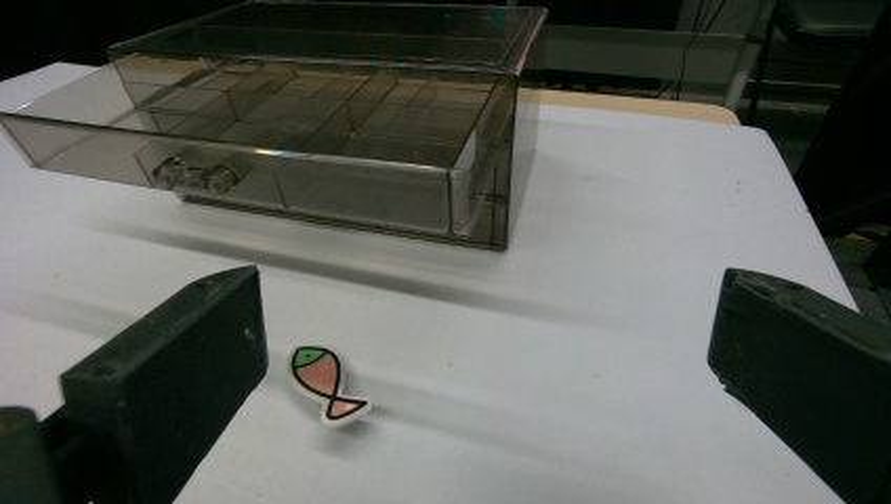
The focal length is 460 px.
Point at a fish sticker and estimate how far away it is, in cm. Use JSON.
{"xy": [316, 368], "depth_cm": 20.3}
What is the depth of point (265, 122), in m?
0.25
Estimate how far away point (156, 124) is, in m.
0.27
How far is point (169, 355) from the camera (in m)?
0.06
